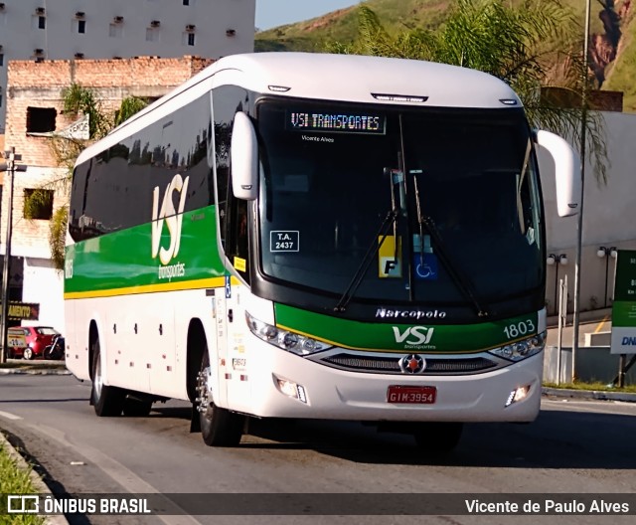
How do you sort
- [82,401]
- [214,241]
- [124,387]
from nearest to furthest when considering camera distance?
[214,241]
[124,387]
[82,401]

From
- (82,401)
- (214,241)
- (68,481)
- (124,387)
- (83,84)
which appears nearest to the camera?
(68,481)

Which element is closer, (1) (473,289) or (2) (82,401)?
(1) (473,289)

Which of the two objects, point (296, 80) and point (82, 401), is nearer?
point (296, 80)

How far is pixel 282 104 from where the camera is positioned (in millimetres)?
12531

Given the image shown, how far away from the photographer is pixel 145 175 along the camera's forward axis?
17.3 metres

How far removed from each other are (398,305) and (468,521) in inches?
121

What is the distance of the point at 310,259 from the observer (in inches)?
473

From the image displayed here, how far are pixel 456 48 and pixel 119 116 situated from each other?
18.2 m

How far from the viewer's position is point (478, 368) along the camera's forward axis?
1212cm

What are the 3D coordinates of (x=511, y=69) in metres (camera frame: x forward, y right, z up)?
(34.94, 4.89, 4.89)

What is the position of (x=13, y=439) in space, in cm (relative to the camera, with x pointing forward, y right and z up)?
(1479, -326, -190)

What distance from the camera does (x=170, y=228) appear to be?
15531mm

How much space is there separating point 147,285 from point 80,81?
52.9m

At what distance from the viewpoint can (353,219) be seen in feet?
39.9

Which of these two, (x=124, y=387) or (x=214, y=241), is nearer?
(x=214, y=241)

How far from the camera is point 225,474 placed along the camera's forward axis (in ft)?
38.0

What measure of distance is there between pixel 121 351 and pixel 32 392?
11.1 m

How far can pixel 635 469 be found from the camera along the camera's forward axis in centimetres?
1246

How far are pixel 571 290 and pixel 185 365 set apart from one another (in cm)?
4249

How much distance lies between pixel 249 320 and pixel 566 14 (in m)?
25.9

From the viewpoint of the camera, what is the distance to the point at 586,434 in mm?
16047

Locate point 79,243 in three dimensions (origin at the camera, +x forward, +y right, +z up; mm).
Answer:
(22078, -3802, 310)
